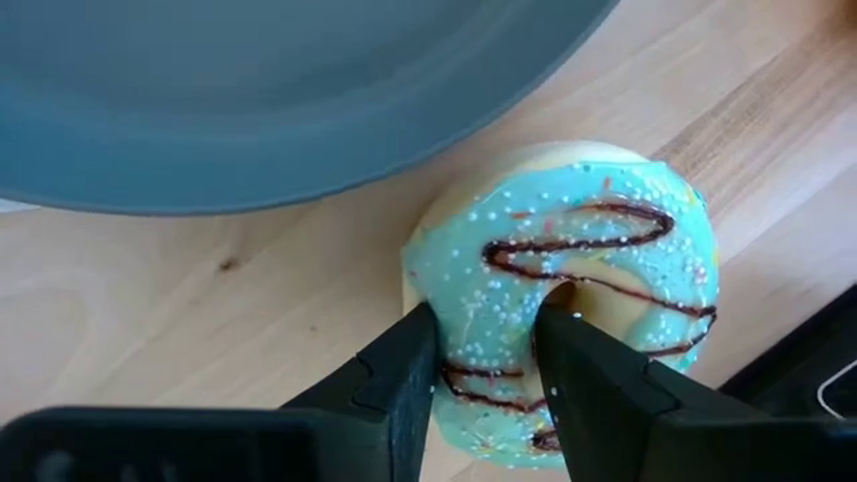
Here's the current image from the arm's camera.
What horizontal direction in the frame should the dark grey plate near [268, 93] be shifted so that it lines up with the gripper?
Right

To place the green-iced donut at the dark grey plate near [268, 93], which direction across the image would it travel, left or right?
Left

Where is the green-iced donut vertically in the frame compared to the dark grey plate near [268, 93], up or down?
Down

